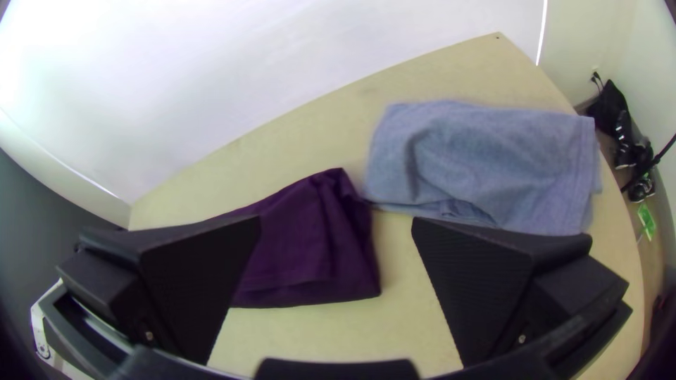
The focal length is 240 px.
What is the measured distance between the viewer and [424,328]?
0.213m

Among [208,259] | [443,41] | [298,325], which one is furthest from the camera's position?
[443,41]

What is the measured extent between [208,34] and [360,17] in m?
0.323

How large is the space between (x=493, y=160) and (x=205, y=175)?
0.542 metres

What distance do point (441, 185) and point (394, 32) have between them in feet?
1.274

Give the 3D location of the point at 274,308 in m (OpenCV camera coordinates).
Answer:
(-0.092, 0.211, 0.292)

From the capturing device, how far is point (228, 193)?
17.10 inches

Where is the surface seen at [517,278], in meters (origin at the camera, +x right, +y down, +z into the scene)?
(0.041, 0.027, 0.040)

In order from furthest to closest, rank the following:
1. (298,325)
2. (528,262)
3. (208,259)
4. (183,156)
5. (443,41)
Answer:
1. (183,156)
2. (443,41)
3. (298,325)
4. (208,259)
5. (528,262)

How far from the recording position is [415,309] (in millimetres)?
229

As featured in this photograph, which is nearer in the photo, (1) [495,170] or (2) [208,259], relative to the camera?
(2) [208,259]

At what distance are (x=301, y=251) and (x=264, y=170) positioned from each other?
17.9 cm

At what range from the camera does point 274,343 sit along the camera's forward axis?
264 mm

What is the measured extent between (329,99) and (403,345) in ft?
1.343

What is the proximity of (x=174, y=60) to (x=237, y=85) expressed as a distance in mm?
174

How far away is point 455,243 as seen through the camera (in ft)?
0.227

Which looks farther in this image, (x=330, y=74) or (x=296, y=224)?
(x=330, y=74)

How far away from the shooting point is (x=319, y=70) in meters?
0.538

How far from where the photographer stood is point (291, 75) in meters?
0.537

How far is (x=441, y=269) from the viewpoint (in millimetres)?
77

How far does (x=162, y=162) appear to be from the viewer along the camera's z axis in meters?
0.691

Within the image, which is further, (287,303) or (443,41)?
(443,41)

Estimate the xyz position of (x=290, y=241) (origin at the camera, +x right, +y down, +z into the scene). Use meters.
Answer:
(-0.066, 0.110, 0.315)
